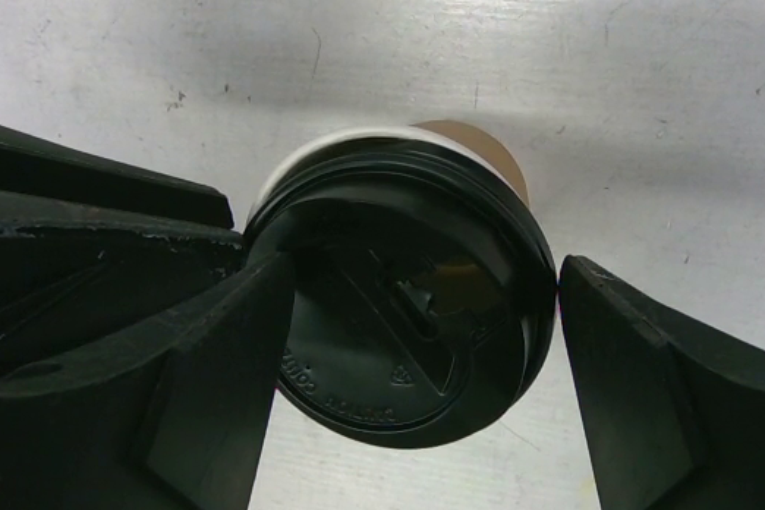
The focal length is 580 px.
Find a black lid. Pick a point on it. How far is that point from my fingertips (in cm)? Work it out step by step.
Where the fingertips would meet: pixel (423, 267), depth ≈ 14.9 cm
Black lid: pixel (424, 314), depth ≈ 14.3 cm
Ahead = object depth − fingertip depth = 14.3 − 14.9 = -0.6 cm
Right of the fingertips ≈ 0.0 cm
Down from the fingertips ≈ 1.1 cm
Distance = √(ahead² + right² + down²) = √((-0.6)² + 0.0² + 1.1²) = 1.3 cm
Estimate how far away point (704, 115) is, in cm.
21.3
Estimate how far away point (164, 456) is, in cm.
7.9
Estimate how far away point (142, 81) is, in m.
0.26
